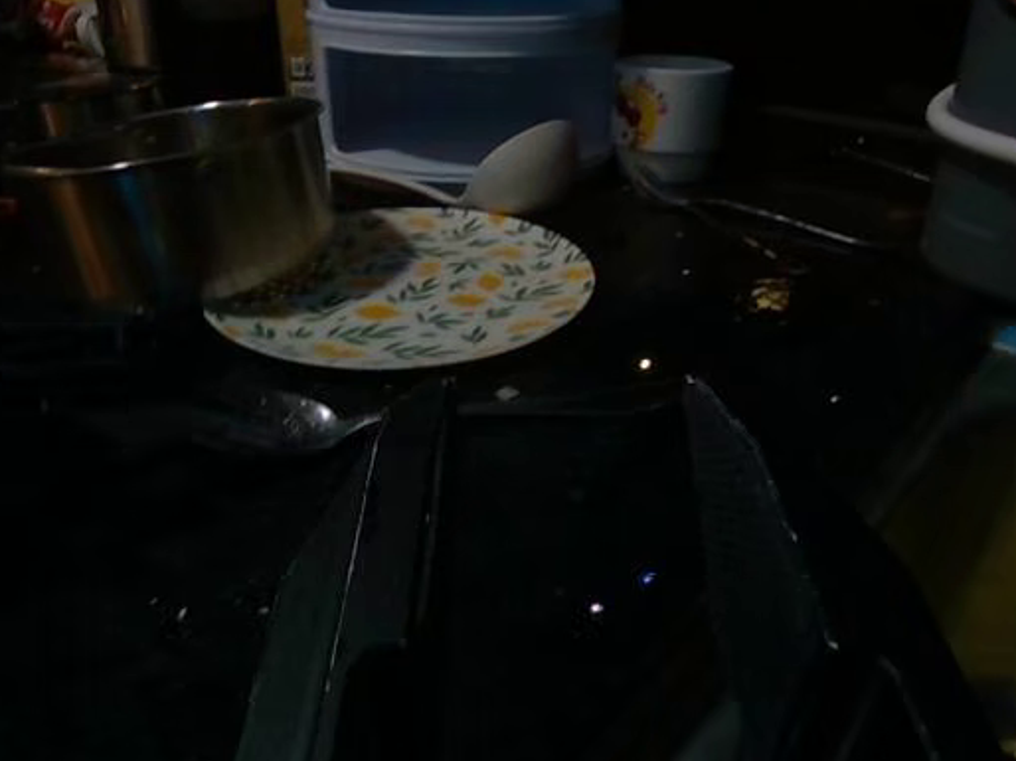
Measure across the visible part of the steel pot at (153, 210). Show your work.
Physical size ≈ 12.8 cm
Opposite edges: (32, 231), (326, 181)
Apparent size = sqrt((326 - 32)^2 + (231 - 181)^2) = 298 px
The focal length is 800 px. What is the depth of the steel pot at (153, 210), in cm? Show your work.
Distance from the camera = focal length * physical size / apparent size = 800 * 12.8 / 298 = 34.4 cm
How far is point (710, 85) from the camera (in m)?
0.54
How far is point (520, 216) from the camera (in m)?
0.47
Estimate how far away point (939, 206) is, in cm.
42.5
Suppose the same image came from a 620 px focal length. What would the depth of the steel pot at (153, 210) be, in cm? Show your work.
Distance from the camera = focal length * physical size / apparent size = 620 * 12.8 / 298 = 26.6 cm
